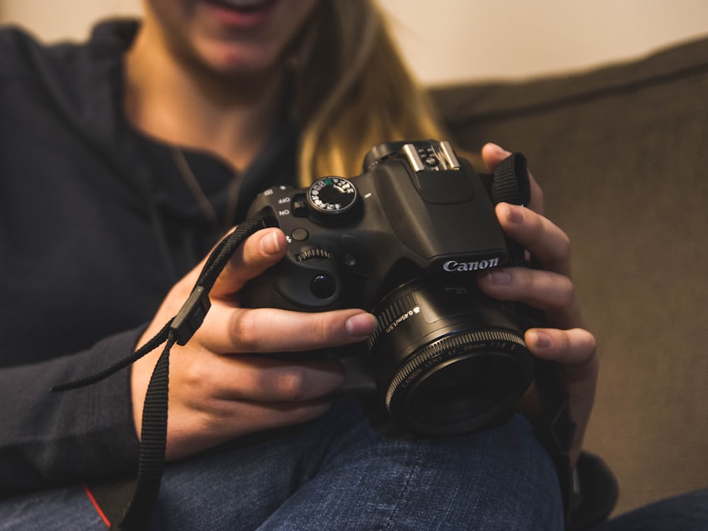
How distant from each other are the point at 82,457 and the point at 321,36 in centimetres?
58

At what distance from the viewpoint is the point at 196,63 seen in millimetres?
797

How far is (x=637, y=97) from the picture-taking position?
2.48ft

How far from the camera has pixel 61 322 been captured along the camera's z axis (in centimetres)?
64

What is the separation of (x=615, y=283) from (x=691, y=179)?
12 cm

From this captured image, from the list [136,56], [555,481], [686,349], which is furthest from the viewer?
[136,56]

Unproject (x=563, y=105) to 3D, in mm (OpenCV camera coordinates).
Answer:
(228, -174, 810)

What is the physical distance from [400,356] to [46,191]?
426mm

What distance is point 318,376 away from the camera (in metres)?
0.44

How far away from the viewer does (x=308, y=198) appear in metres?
0.44

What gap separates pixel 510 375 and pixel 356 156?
0.39 metres

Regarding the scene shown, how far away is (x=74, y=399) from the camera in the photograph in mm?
476

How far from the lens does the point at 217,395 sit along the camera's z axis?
1.45 feet

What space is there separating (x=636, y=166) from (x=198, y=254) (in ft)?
1.44

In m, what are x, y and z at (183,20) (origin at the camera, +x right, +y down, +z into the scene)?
(-0.17, -0.24, 0.72)

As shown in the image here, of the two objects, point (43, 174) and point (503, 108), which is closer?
point (43, 174)

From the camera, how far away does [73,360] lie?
0.50 m

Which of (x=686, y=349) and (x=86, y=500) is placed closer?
(x=86, y=500)

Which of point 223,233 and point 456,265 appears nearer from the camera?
point 456,265

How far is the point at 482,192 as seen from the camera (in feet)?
1.44

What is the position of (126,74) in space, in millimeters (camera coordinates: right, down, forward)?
(-251, -211, 804)

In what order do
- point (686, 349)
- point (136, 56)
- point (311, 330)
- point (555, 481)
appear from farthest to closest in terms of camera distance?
point (136, 56)
point (686, 349)
point (555, 481)
point (311, 330)

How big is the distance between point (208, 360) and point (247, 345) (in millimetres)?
45
